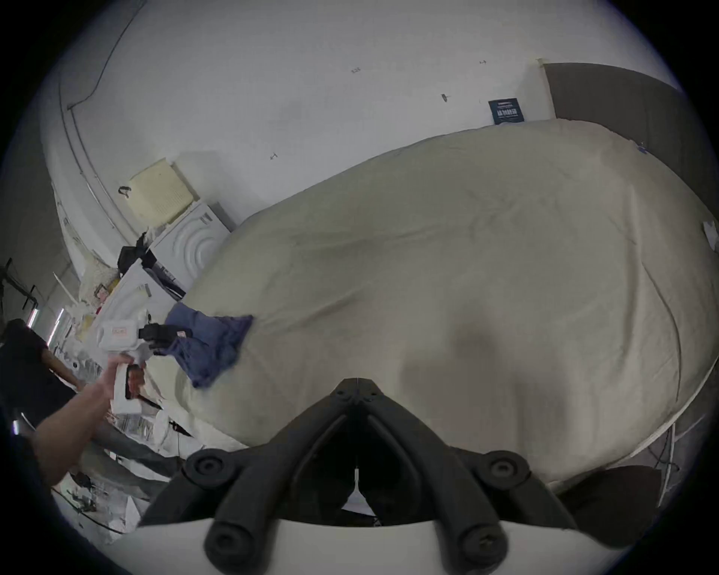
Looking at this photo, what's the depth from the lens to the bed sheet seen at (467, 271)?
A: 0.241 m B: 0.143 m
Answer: A
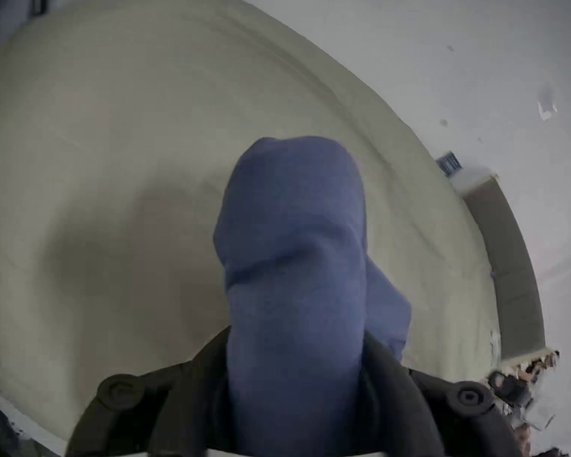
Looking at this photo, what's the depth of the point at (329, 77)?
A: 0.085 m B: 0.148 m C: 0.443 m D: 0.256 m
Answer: C
